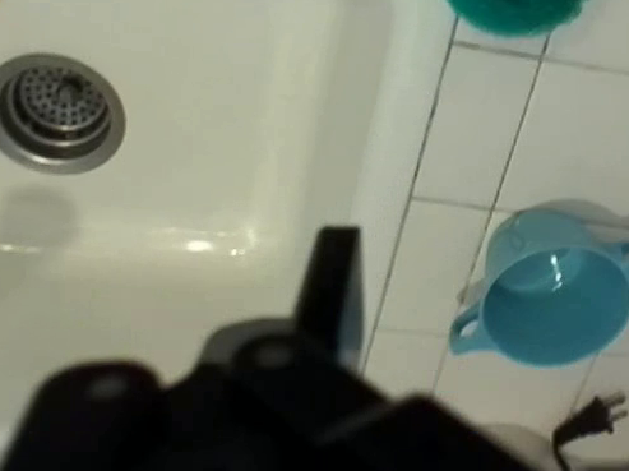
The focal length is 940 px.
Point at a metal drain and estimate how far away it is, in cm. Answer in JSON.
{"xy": [49, 106], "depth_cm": 75.7}
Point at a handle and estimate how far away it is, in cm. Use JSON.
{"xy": [468, 338], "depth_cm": 59.5}
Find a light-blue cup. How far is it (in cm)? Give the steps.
Pixel: (547, 313)
Opposite edges: (535, 365), (581, 222)
Size in the image = √((581 - 535)² + (365 - 222)²) = 150 px
Physical size ≈ 10.0 cm
Distance from the camera = focal length · physical size / size in the image = 940 · 10.0 / 150 = 62.7 cm
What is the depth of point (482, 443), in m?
0.092
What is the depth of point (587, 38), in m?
0.561
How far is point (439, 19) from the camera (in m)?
0.542
